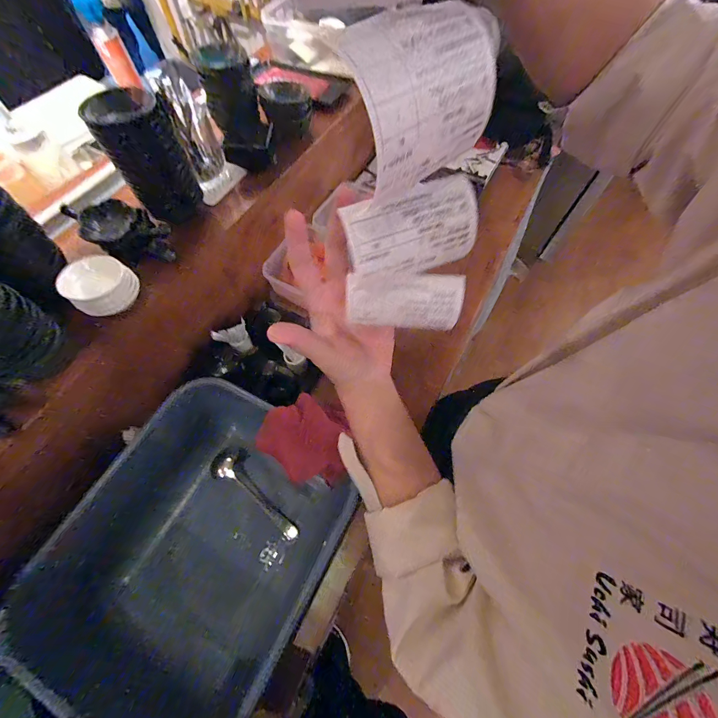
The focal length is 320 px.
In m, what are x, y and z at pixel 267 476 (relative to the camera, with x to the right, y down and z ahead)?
(-0.161, 0.206, 0.556)

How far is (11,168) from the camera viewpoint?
51.4cm

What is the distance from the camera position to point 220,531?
53.0 cm

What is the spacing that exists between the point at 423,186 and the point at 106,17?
120.3cm

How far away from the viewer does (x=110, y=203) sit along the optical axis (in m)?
0.45

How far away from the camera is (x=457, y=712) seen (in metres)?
0.21

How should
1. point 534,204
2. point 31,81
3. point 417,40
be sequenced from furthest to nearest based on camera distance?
1. point 31,81
2. point 534,204
3. point 417,40

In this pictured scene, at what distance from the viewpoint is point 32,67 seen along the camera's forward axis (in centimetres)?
102.8

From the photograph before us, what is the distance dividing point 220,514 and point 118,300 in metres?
0.38

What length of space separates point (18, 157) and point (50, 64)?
0.94 meters

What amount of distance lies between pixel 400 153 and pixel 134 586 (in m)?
0.60

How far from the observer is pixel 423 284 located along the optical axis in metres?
0.21

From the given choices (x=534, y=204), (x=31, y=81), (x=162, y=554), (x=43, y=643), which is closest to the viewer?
(x=534, y=204)

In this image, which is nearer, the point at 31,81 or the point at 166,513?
the point at 166,513

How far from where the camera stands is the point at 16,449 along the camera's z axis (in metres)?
0.39

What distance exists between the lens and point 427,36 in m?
0.12

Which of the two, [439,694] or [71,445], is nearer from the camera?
[439,694]

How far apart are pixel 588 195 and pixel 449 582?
36.0 cm

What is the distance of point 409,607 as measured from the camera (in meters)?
0.25

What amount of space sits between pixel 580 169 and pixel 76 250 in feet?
2.30

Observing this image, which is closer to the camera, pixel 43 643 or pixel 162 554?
pixel 43 643

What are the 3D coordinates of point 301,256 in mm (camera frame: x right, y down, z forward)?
(-45, -80, 246)

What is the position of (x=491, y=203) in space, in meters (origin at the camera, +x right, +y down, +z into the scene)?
(0.140, -0.164, 0.334)
